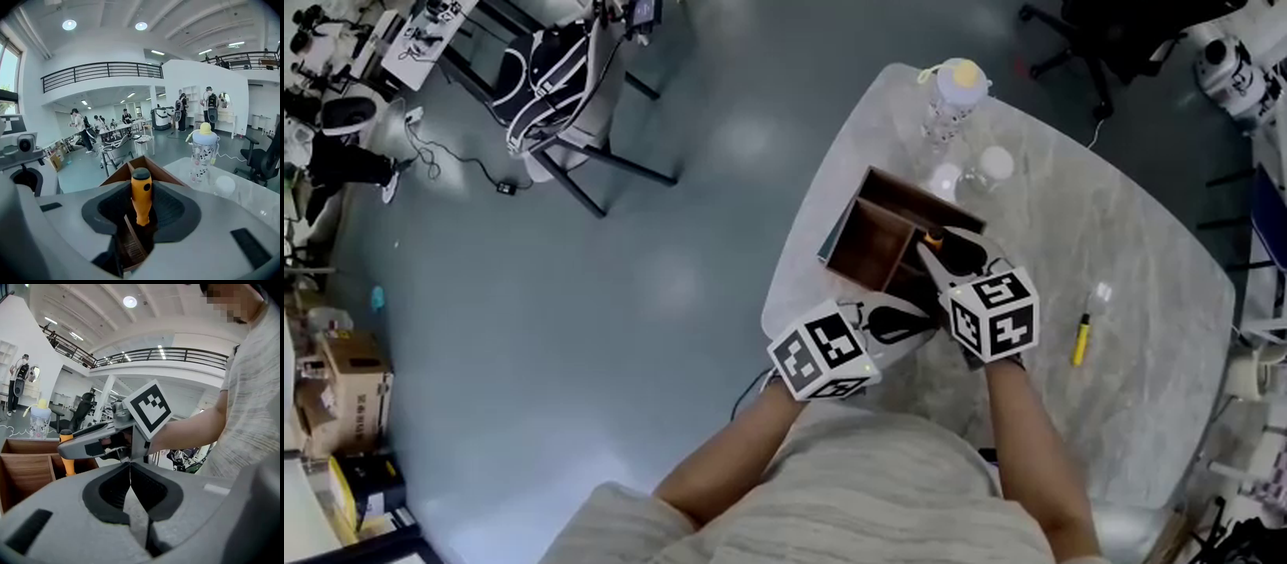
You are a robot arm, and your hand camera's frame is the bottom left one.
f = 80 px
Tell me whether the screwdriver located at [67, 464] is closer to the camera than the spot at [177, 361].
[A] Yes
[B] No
[A] Yes
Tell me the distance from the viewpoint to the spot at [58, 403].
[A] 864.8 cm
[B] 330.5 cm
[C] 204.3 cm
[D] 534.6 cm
[B] 330.5 cm
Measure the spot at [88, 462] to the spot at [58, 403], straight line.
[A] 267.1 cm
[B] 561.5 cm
[B] 561.5 cm
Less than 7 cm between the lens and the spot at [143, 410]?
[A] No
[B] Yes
[A] No
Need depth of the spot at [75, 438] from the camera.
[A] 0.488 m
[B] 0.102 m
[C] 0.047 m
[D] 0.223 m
[B] 0.102 m
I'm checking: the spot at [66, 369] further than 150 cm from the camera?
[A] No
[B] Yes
[B] Yes
